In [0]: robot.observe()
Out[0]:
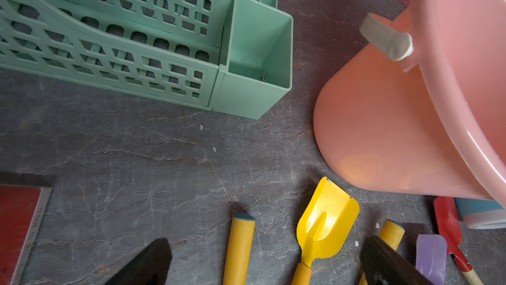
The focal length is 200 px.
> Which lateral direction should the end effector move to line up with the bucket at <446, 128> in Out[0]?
right
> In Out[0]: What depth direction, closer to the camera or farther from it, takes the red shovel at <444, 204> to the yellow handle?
closer
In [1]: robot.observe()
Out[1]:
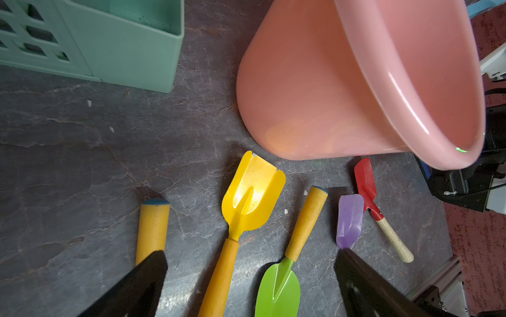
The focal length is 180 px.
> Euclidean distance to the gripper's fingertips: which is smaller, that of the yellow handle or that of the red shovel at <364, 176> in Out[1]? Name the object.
the yellow handle
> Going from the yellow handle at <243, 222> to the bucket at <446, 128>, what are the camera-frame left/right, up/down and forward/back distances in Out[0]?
right: 0.134 m, up: 0.090 m, back: 0.089 m
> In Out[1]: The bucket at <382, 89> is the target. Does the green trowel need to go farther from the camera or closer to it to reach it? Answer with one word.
closer
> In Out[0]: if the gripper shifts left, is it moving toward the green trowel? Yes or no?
no
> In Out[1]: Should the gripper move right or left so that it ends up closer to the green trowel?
right
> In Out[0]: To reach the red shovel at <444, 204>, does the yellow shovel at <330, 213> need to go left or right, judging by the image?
right
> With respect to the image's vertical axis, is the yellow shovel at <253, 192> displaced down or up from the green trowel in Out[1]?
up
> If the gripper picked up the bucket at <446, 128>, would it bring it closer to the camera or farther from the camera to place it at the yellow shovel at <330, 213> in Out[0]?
farther
